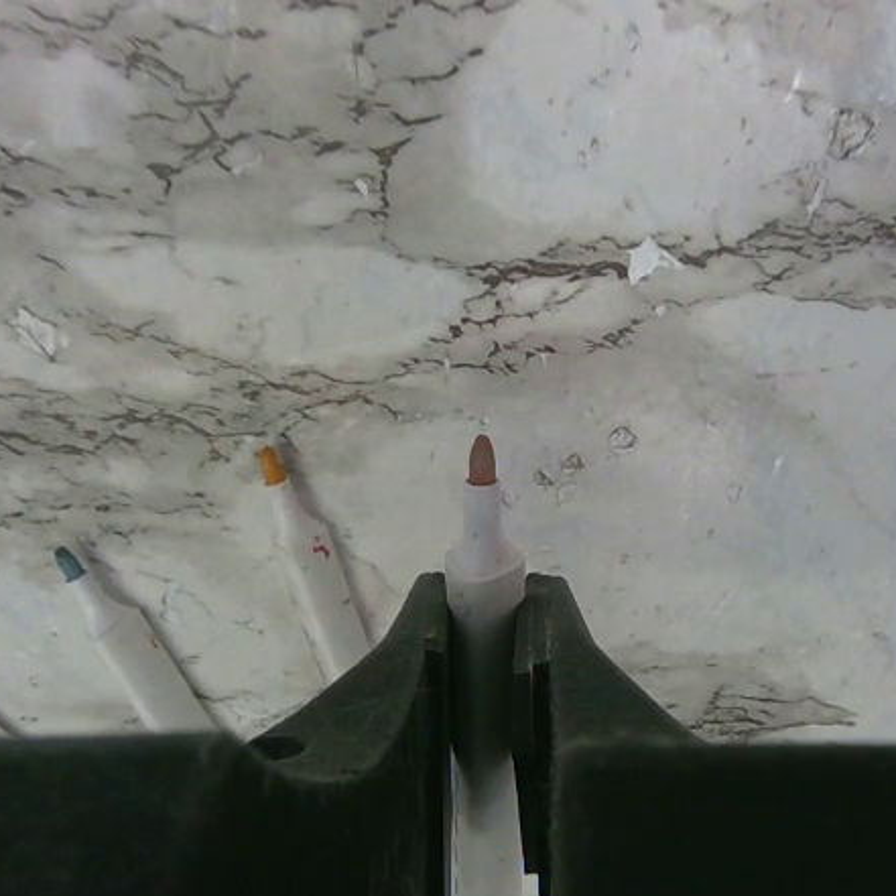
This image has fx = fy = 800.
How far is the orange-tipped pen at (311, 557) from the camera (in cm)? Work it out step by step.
Physical size ≈ 1.2 cm
Edge pixels: (286, 567), (336, 548)
Size in the image = √((336 - 286)² + (567 - 548)²) = 53 px
Distance = focal length · physical size / size in the image = 800 · 1.2 / 53 = 18.1 cm
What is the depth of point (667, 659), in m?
0.197
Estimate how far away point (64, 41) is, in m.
0.138
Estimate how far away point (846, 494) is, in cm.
17.9
